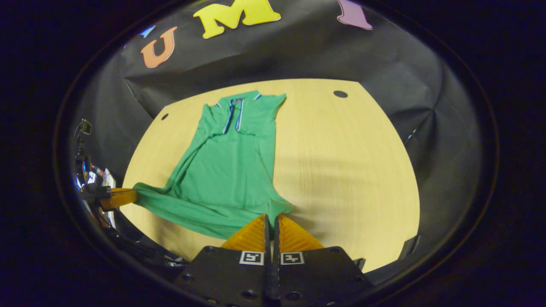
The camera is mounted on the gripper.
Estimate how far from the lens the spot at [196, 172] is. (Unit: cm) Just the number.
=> 24.0
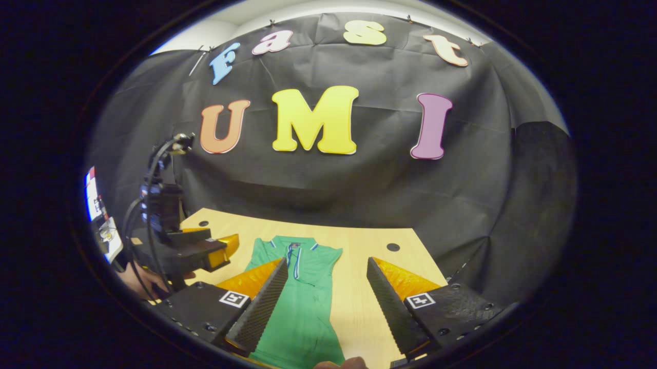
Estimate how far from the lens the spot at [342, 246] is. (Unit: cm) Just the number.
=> 58.2
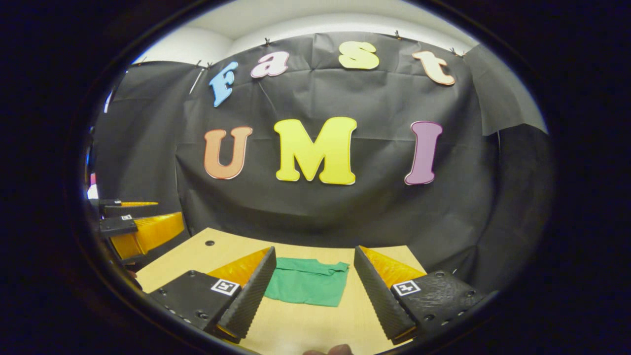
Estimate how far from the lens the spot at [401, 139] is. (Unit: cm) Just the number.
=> 50.0
